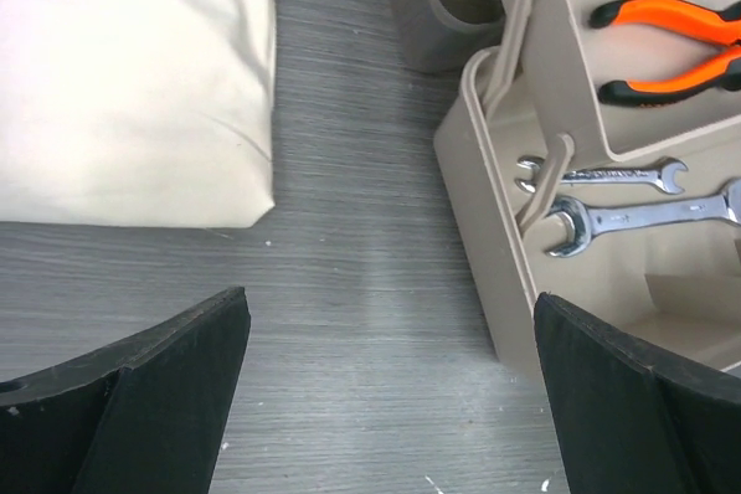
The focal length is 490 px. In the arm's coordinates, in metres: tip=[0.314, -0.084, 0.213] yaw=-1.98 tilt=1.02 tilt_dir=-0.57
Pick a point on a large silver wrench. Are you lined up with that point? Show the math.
Large silver wrench: pixel (586, 221)
Where the gripper would land if it went straight down: (320, 300)
Offset right in the picture: about 0.202 m
Offset up in the picture: about 0.064 m
Picture right, in the arm's axes = (cos(yaw), sin(yaw)) = (cos(-1.98), sin(-1.98)) = (-0.398, -0.917)
Picture up, in the arm's axes = (-sin(yaw), cos(yaw)) = (0.917, -0.398)
Move = offset right * picture right + offset up * picture up = 0.202 * (-0.398, -0.917) + 0.064 * (0.917, -0.398) = (-0.022, -0.211) m
New position = tip + move = (0.314, -0.084) + (-0.022, -0.211) = (0.292, -0.295) m
Length of the move = sqrt((-0.022)^2 + (-0.211)^2) = 0.212 m
Lined up (within 0.02 m)? 0.212 >= 0.02, so no
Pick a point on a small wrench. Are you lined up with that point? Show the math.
Small wrench: pixel (660, 175)
Where the gripper would land if it went straight down: (320, 300)
Offset right in the picture: about 0.277 m
Offset up in the picture: about 0.107 m
Picture right, in the arm's axes = (cos(yaw), sin(yaw)) = (cos(-1.98), sin(-1.98)) = (-0.398, -0.917)
Picture up, in the arm's axes = (-sin(yaw), cos(yaw)) = (0.917, -0.398)
Move = offset right * picture right + offset up * picture up = 0.277 * (-0.398, -0.917) + 0.107 * (0.917, -0.398) = (-0.012, -0.297) m
New position = tip + move = (0.314, -0.084) + (-0.012, -0.297) = (0.302, -0.381) m
Length of the move = sqrt((-0.012)^2 + (-0.297)^2) = 0.297 m
Lined up (within 0.02 m)? 0.297 >= 0.02, so no
